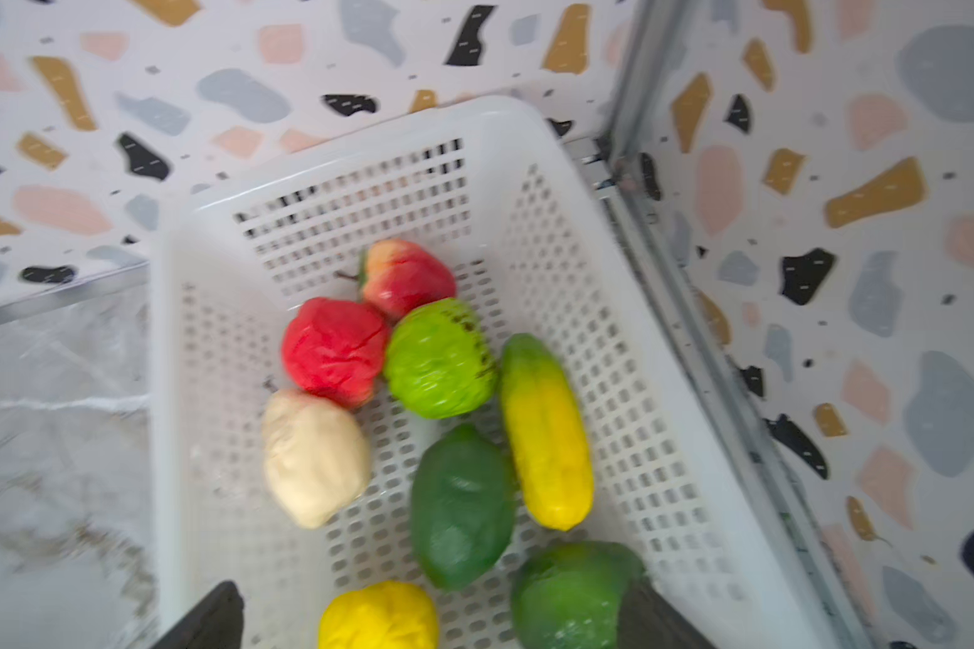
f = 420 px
To head to the wrinkled green-yellow fruit at pixel (x=438, y=369), should the lumpy green fruit at pixel (x=572, y=583) move down or up in the image? up
The spot occupied by the long green-yellow fruit at pixel (x=551, y=453) is where the lumpy green fruit at pixel (x=572, y=583) needs to end up; what move in the camera's left/right, up/down and forward/back directions gets it there? left 0.3 cm, up 5.7 cm and forward 2.9 cm
